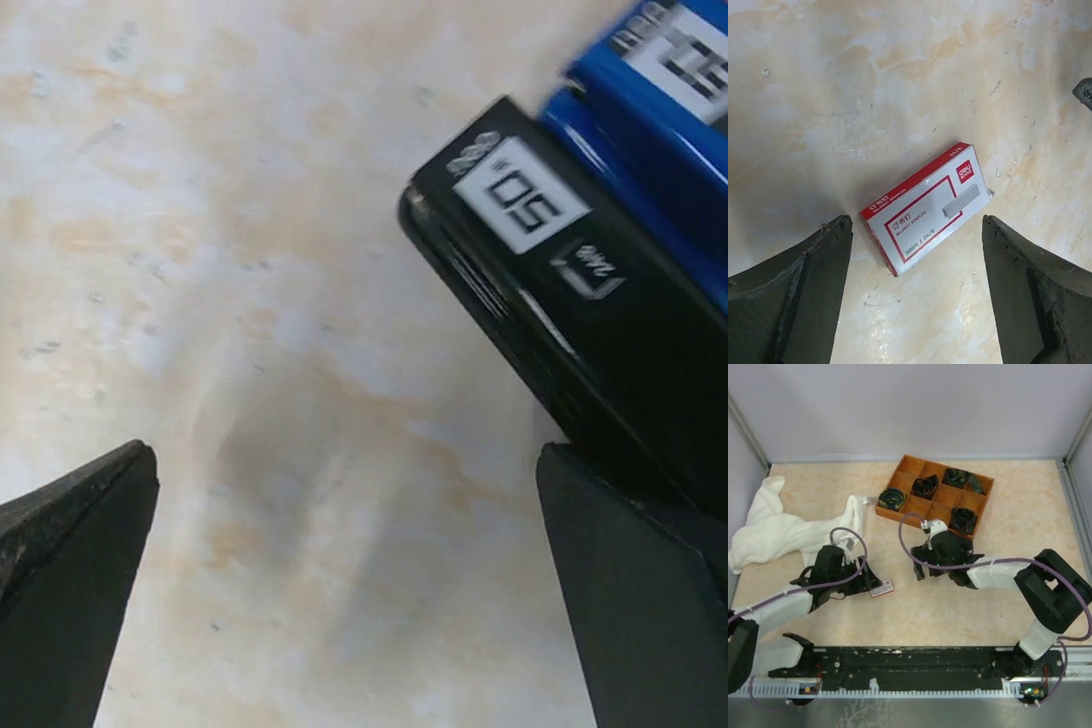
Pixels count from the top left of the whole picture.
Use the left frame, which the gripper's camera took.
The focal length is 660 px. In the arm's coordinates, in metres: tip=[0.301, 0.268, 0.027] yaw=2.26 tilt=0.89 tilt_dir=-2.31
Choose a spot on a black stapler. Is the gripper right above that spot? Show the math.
Black stapler: pixel (635, 364)
Where the gripper would land: (360, 452)
Gap right in the image ≈ 0.053 m
Gap up in the image ≈ 0.021 m
Image right, in the arm's axes = (cos(yaw), sin(yaw)) = (cos(2.26), sin(2.26)) = (-0.636, 0.772)
Image up, in the arm's axes = (-sin(yaw), cos(yaw)) = (-0.772, -0.636)
Move = gap right · image right + gap up · image up = 0.053 · (-0.636, 0.772) + 0.021 · (-0.772, -0.636) = (-0.050, 0.028) m
Goal = tip + move = (0.301, 0.268) + (-0.050, 0.028) = (0.251, 0.296) m
Distance to move = √((-0.050)² + 0.028²) = 0.057 m
Lined up (within 0.02 m)? 0.057 ≥ 0.02, so no
